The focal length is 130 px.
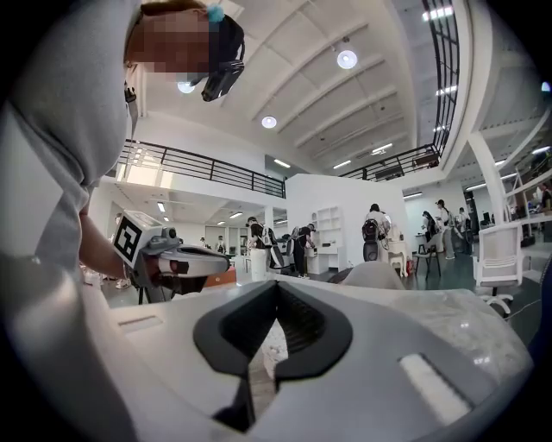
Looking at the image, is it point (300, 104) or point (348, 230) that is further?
point (300, 104)

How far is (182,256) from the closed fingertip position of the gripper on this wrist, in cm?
13.2

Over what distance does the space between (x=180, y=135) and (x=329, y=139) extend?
255.02 inches

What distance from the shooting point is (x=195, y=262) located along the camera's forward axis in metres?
0.153

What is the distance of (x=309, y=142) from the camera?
619.3 centimetres

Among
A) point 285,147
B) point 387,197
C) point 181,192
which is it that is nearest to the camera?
point 387,197

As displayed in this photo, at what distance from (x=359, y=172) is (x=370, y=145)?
8.664ft

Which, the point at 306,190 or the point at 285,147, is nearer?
the point at 306,190

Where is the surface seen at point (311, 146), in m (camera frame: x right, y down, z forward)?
(1.785, -3.891, 6.497)

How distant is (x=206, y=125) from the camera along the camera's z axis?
3672 millimetres

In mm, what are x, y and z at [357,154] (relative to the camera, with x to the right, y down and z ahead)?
(4482, -3624, 6363)

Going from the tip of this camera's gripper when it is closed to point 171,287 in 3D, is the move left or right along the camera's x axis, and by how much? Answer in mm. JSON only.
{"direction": "left", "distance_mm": 164}

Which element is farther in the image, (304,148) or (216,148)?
(304,148)

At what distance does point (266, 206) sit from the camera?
4.709 meters

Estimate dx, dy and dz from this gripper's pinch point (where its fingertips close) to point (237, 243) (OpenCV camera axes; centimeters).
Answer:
(-271.1, 168.0, 809.4)

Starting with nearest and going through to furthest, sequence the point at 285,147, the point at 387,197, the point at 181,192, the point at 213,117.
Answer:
the point at 387,197 < the point at 181,192 < the point at 213,117 < the point at 285,147

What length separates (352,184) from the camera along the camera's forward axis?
3.279 metres

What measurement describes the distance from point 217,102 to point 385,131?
7.715 m

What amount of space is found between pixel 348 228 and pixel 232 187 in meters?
3.588

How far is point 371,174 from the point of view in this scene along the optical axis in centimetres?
437.9

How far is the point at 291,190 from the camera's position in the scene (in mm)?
5062

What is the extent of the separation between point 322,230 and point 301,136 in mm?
5020

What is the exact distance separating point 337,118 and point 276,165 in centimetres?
361.9

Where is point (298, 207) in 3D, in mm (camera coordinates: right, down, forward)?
(715, -356, 4665)

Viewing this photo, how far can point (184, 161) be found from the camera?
3.125 m

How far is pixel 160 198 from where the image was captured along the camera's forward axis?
337.8 centimetres

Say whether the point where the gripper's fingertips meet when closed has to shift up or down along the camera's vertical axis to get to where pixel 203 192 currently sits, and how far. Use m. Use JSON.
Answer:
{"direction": "up", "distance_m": 0.735}
